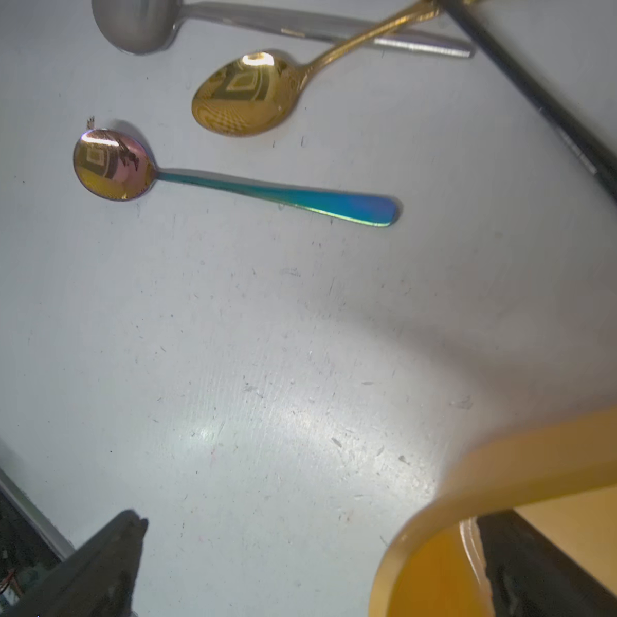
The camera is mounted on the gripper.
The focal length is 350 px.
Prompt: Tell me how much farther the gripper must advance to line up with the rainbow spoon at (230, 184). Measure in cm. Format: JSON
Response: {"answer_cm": 13.3}

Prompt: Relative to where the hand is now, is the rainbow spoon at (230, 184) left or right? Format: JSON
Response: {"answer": "left"}

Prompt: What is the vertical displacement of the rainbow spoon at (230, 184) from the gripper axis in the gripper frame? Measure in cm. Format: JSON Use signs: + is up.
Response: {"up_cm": 6.6}

